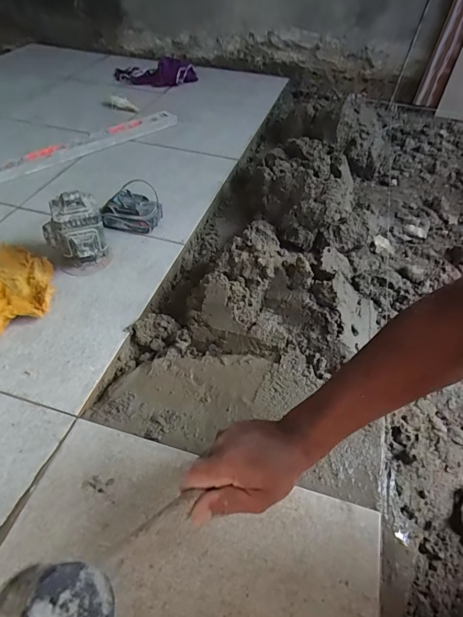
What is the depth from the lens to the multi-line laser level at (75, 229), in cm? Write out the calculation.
Opposite edges: (77, 190), (77, 268)
Actual size parallel to the image plane ≈ 13.9 cm
Size in pixels = 268 − 190 = 78 px
Focal length ≈ 380 px
Depth = focal length × actual size / size in pixels = 380 × 13.9 / 78 = 67.7 cm
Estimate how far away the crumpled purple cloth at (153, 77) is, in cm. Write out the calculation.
Opposite edges: (116, 80), (191, 64)
Actual size parallel to the image plane ≈ 29.0 cm
Size in pixels = √((191 − 116)² + (80 − 64)²) = 77 px
Depth = focal length × actual size / size in pixels = 380 × 29.0 / 77 = 143.1 cm
